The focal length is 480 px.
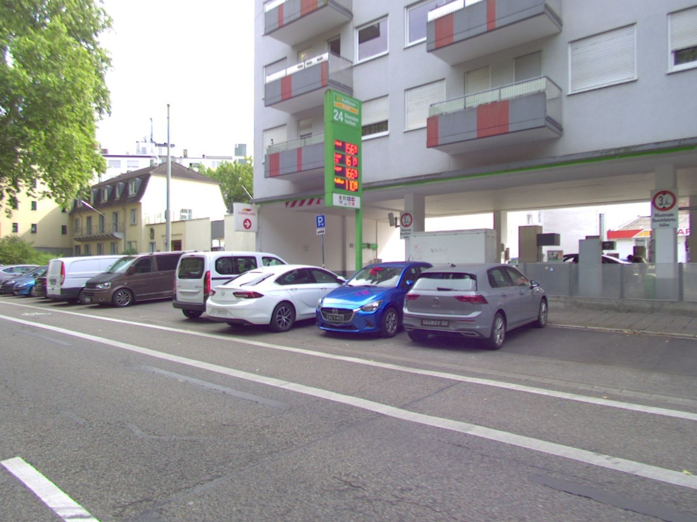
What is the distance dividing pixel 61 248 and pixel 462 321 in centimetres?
6291

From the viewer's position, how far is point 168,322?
13.1 metres

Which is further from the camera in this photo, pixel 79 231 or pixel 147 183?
pixel 79 231

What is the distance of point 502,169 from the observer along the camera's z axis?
1380 centimetres

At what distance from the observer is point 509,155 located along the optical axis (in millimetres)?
14102

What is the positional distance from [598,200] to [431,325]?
49.4 feet

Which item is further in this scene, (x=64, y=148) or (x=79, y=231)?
(x=79, y=231)

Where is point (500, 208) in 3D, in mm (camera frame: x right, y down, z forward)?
(7161, -2382, 22690)

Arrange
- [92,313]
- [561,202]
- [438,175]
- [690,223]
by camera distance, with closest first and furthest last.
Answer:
[438,175] → [92,313] → [561,202] → [690,223]

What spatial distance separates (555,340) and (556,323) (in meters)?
1.99

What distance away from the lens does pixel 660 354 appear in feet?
25.1

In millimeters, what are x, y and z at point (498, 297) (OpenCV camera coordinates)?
(2597, 608, 8382)

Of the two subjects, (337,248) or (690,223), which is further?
(690,223)

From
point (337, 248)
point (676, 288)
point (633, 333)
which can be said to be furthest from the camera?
point (337, 248)

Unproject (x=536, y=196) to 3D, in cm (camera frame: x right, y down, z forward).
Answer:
(728, -243, 1874)

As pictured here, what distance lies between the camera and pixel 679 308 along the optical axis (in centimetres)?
1154

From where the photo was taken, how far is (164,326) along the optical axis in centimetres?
1240

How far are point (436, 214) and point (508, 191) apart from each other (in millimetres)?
7810

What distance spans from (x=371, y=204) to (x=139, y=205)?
35.5 metres

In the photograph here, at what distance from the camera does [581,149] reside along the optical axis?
12852mm

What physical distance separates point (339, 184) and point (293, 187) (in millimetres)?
6405

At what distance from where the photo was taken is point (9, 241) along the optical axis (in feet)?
148

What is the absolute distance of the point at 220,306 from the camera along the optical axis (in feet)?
34.2
